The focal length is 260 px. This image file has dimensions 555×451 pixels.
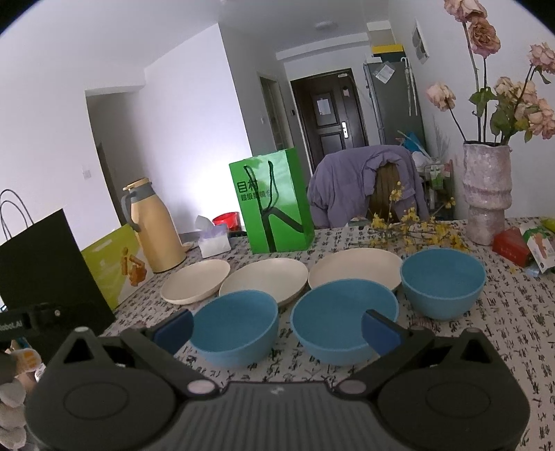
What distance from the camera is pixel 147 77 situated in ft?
9.333

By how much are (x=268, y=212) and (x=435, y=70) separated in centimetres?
202.9

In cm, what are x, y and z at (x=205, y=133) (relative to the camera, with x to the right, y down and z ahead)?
(-95.0, -153.1, 302.4)

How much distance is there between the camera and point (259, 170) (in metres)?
0.678

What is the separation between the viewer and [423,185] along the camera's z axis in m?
1.912

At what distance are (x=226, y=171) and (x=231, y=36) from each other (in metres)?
1.937

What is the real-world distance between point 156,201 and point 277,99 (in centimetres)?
404.1

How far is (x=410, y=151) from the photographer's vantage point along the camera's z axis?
2.360m

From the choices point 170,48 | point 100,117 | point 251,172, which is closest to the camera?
point 251,172

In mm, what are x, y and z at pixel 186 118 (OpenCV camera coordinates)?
(-1235, -1780, 2997)

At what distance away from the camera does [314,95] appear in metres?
4.413

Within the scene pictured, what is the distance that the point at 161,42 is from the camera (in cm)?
225.8

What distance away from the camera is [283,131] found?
13.765 ft

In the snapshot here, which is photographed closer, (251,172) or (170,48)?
(251,172)

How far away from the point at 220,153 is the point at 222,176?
315 mm

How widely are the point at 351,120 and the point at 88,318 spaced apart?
5.099 metres

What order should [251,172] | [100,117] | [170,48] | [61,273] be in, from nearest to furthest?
[61,273]
[251,172]
[170,48]
[100,117]

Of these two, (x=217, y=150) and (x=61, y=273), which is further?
(x=217, y=150)

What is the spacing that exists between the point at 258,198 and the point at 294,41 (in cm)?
448.3

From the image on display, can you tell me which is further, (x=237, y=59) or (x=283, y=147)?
(x=283, y=147)

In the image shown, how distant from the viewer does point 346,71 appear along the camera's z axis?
3.939m

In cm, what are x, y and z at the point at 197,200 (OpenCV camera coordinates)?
(-116.2, -72.3, 357.4)

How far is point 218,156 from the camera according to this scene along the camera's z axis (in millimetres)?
3127
